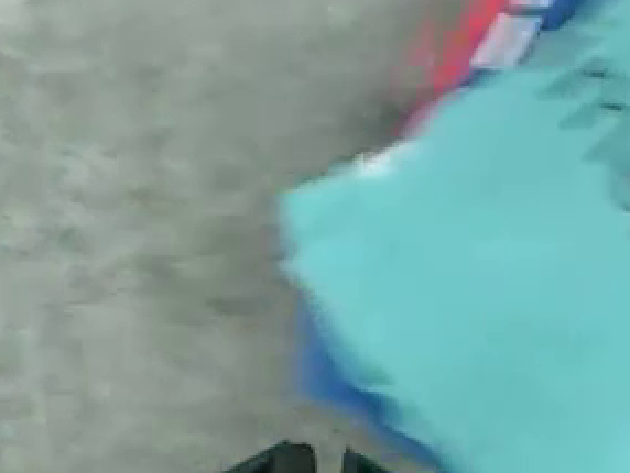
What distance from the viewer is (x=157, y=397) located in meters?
0.247

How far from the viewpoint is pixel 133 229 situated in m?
0.239

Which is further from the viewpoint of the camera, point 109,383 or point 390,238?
point 109,383

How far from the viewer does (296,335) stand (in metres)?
0.245

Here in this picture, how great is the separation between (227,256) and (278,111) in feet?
0.120

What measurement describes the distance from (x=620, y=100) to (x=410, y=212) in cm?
4.7

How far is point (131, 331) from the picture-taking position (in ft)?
0.800

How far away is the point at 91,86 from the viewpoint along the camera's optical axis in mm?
233

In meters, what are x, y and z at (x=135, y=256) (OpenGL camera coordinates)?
(-0.043, -0.005, -0.241)

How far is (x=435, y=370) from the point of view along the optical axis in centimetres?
19.3

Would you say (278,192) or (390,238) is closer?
(390,238)

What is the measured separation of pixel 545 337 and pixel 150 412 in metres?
0.103

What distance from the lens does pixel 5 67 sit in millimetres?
232

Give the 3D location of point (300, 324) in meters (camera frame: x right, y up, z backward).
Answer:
(-0.004, -0.022, -0.245)

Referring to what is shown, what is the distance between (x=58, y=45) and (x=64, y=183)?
0.031 metres

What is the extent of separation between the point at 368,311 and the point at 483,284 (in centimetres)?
2.4

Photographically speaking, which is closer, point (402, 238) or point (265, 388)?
point (402, 238)

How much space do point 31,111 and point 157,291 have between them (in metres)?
0.050

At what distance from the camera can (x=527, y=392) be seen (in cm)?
19.7

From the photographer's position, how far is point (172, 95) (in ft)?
0.767

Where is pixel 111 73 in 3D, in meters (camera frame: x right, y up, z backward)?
(-0.046, 0.037, -0.233)
